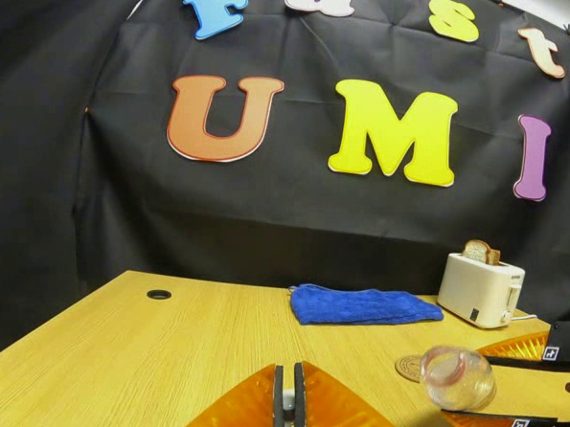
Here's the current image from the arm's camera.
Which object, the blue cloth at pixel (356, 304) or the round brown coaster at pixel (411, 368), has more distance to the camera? blue cloth
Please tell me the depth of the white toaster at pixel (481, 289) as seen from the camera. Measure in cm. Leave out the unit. 53.6
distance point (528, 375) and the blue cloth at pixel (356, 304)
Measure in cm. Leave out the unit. 38.6
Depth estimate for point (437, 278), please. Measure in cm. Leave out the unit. 73.1
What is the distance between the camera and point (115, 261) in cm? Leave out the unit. 77.5
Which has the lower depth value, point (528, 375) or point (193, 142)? point (528, 375)
